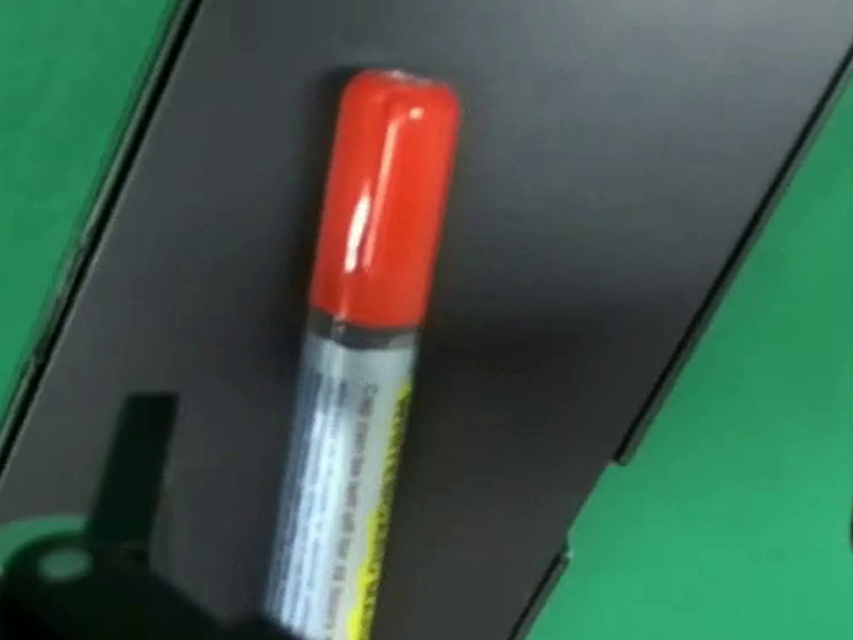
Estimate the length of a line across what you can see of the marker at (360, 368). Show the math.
Actual size ≈ 1.7 cm
Edge pixels: (302, 359), (409, 377)
Apparent size = √((409 - 302)² + (377 - 359)²) = 109 px
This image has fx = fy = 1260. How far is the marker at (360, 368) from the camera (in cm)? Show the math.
Depth = focal length × actual size / apparent size = 1260 × 1.7 / 109 = 19.7 cm
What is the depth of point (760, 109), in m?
0.200
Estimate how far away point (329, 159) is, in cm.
20.0
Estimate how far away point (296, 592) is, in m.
0.207
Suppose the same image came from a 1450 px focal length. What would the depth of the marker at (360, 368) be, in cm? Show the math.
Depth = focal length × actual size / apparent size = 1450 × 1.7 / 109 = 22.6 cm
